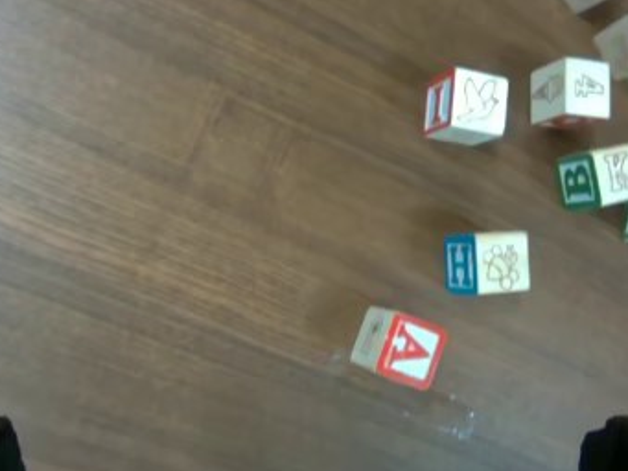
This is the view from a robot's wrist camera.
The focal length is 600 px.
From where the camera sits, does the spot at pixel (10, 313) lie nearer than the spot at pixel (616, 225)?
Yes
For this image, determine the depth of the spot at pixel (367, 6). Reply in plain English.
The depth of the spot at pixel (367, 6) is 0.308m.
Tell me the distance from the viewpoint to the spot at pixel (547, 396). Reply in plain English.
Relative to the camera, the spot at pixel (547, 396) sits at a depth of 0.332m.
What's the depth of the spot at pixel (244, 56) in this frame? Reply in plain English.
The camera is separated from the spot at pixel (244, 56) by 0.287m.
How far from the camera would you say the spot at pixel (461, 122) is? Reply in plain English.
The picture puts the spot at pixel (461, 122) at a depth of 0.288m.
How far is the spot at pixel (597, 199) from me, looking through this camera? Reply in plain English.
The range from the camera to the spot at pixel (597, 199) is 0.314m.
How long would a straight line from the spot at pixel (461, 122) to the spot at pixel (547, 396) be? Reply in plain English.
Taking depth into account, the spot at pixel (461, 122) and the spot at pixel (547, 396) are 0.163m apart.
